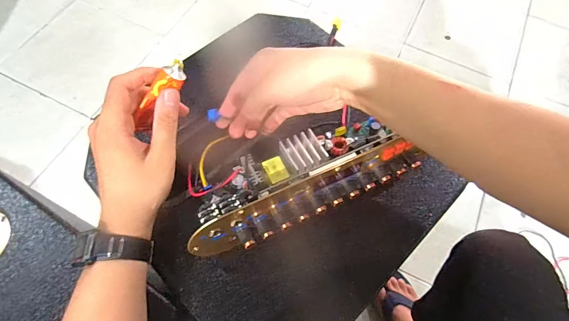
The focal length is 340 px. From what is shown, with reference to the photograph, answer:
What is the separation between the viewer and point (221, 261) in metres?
0.340

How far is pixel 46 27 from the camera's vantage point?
119.0cm

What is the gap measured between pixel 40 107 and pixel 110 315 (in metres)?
1.035

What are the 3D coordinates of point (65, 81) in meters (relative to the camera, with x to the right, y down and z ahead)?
(-0.712, -0.257, 1.109)

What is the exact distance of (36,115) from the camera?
1029 mm

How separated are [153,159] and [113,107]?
0.177 feet

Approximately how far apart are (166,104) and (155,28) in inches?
42.62

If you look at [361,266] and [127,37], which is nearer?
[361,266]

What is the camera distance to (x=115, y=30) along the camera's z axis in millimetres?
1220

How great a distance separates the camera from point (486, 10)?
1.287 metres

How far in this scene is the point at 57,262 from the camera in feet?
1.099

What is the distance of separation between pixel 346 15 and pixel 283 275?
123.8 centimetres

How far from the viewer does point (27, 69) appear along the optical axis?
1114 millimetres

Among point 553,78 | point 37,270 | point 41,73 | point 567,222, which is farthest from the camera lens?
point 553,78

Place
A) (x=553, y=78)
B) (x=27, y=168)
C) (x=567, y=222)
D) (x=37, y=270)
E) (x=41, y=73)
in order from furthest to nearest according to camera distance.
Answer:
(x=553, y=78), (x=41, y=73), (x=27, y=168), (x=37, y=270), (x=567, y=222)

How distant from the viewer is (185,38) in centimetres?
120.8

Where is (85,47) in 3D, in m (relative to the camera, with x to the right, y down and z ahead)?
(-0.683, -0.388, 1.175)

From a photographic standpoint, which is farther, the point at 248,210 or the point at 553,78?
the point at 553,78

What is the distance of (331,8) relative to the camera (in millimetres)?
1384

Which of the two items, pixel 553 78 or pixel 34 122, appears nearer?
pixel 34 122

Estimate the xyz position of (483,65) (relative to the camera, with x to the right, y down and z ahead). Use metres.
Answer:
(0.706, -0.337, 1.211)

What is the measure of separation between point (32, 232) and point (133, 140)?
160 millimetres

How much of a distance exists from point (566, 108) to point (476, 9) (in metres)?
0.474
